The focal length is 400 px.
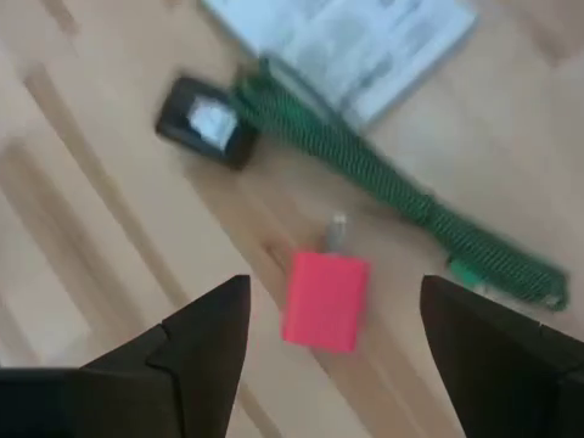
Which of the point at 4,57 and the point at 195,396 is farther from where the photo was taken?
the point at 4,57

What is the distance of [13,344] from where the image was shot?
213 millimetres

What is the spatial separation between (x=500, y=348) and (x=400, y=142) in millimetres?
140

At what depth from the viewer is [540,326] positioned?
0.074 meters

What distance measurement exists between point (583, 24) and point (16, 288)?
320 millimetres

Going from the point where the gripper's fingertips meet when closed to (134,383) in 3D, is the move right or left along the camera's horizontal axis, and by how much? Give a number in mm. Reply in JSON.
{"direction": "left", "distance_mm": 31}

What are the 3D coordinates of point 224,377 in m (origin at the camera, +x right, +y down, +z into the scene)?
(-0.014, 0.033, 0.082)

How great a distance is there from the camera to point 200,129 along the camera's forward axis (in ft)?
0.567

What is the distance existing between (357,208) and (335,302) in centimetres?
5.4

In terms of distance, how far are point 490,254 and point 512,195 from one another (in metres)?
0.039

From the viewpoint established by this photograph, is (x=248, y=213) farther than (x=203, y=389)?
Yes

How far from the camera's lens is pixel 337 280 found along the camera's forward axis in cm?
16.2

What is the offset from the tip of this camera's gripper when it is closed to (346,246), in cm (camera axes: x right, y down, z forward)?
(1.4, -0.6, 8.7)

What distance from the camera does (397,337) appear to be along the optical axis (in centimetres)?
19.1

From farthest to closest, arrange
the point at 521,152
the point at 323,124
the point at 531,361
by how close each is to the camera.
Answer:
the point at 521,152 → the point at 323,124 → the point at 531,361

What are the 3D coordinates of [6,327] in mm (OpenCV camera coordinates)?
(-154, 59, 214)

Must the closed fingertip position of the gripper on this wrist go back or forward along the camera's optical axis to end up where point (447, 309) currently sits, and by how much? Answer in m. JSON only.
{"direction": "back", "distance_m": 0.019}

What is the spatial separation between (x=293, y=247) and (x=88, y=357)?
4.84 inches

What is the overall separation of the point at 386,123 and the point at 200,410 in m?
0.164

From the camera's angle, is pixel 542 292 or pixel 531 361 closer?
pixel 531 361

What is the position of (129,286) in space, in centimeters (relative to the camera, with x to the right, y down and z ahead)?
(-8.5, 3.5, 20.7)

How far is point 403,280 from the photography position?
0.630 ft

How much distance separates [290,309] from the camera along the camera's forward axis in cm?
16.4

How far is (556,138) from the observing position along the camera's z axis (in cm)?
18.7

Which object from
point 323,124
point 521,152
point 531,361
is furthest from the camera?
point 521,152

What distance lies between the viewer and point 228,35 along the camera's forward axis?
0.208 metres

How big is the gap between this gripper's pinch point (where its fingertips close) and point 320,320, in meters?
0.058
